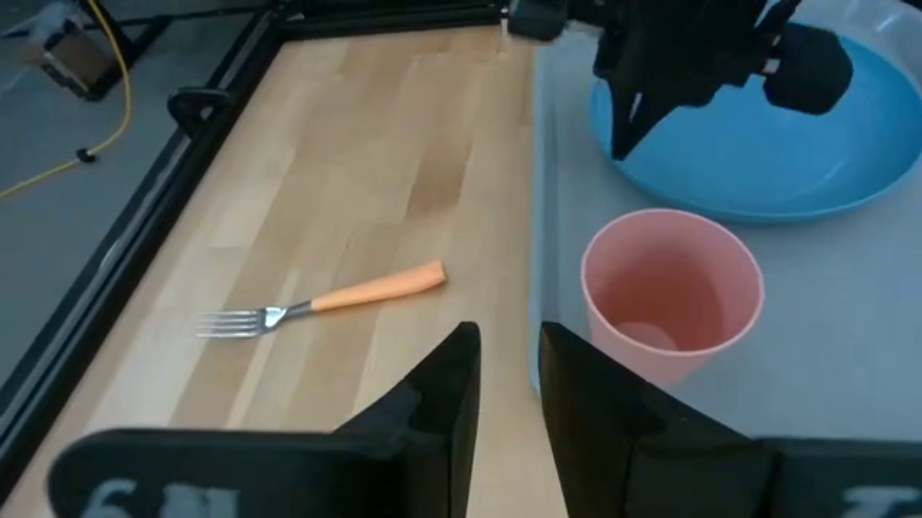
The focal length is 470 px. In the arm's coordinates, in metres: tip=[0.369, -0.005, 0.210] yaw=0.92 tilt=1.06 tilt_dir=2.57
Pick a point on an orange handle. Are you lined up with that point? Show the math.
Orange handle: at (424, 278)
Going straight down, the gripper lands: below the image
Offset right in the image ≈ -0.070 m
Offset up in the image ≈ 0.178 m
Image right, in the arm's axes = (cos(yaw), sin(yaw)) = (cos(0.92), sin(0.92)) = (0.606, 0.796)
Image up, in the arm's axes = (-sin(yaw), cos(yaw)) = (-0.796, 0.606)
Move = offset right × image right + offset up × image up = -0.070 × (0.606, 0.796) + 0.178 × (-0.796, 0.606) = (-0.184, 0.052) m
New position = tip + move = (0.369, -0.005) + (-0.184, 0.052) = (0.185, 0.047) m
Distance to move = √((-0.184)² + 0.052²) = 0.191 m
Lined up (within 0.02 m)? 0.191 ≥ 0.02, so no
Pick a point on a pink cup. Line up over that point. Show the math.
Pink cup: at (673, 288)
Going straight down, the gripper lands: below the image
Offset right in the image ≈ 0.094 m
Offset up in the image ≈ 0.112 m
Image right, in the arm's axes = (cos(yaw), sin(yaw)) = (cos(0.92), sin(0.92)) = (0.606, 0.796)
Image up, in the arm's axes = (-sin(yaw), cos(yaw)) = (-0.796, 0.606)
Move = offset right × image right + offset up × image up = 0.094 × (0.606, 0.796) + 0.112 × (-0.796, 0.606) = (-0.032, 0.143) m
New position = tip + move = (0.369, -0.005) + (-0.032, 0.143) = (0.337, 0.138) m
Distance to move = √((-0.032)² + 0.143²) = 0.147 m
Lined up already (within 0.02 m)? 0.147 ≥ 0.02, so no
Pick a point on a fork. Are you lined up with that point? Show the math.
Fork: at (238, 323)
Going straight down, the gripper lands: below the image
Offset right in the image ≈ -0.233 m
Offset up in the image ≈ 0.159 m
Image right, in the arm's axes = (cos(yaw), sin(yaw)) = (cos(0.92), sin(0.92)) = (0.606, 0.796)
Image up, in the arm's axes = (-sin(yaw), cos(yaw)) = (-0.796, 0.606)
Move = offset right × image right + offset up × image up = -0.233 × (0.606, 0.796) + 0.159 × (-0.796, 0.606) = (-0.268, -0.089) m
New position = tip + move = (0.369, -0.005) + (-0.268, -0.089) = (0.101, -0.094) m
Distance to move = √((-0.268)² + (-0.089)²) = 0.282 m
Lined up (within 0.02 m)? 0.282 ≥ 0.02, so no
